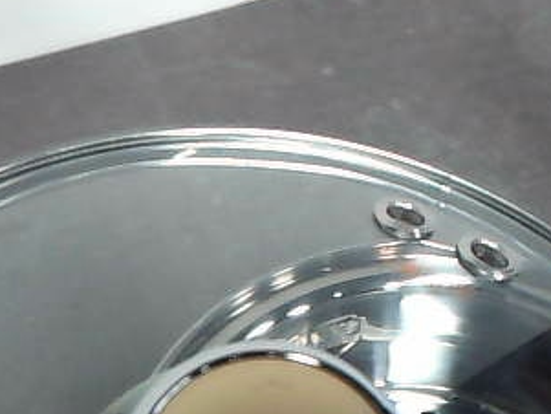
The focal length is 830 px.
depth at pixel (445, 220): 196 millimeters
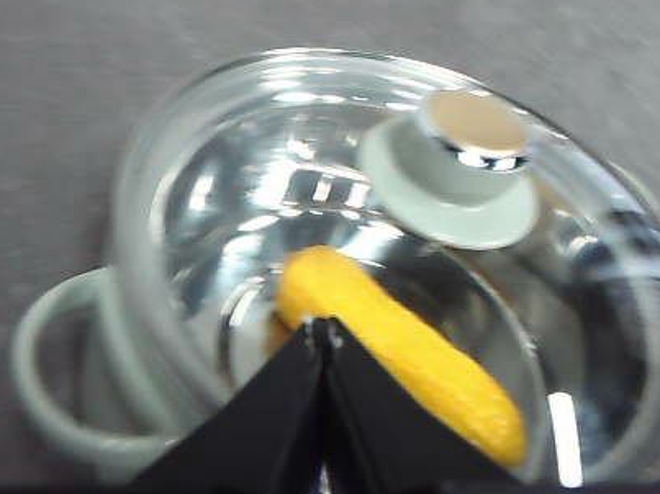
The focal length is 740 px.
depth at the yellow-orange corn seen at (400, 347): 325 millimeters
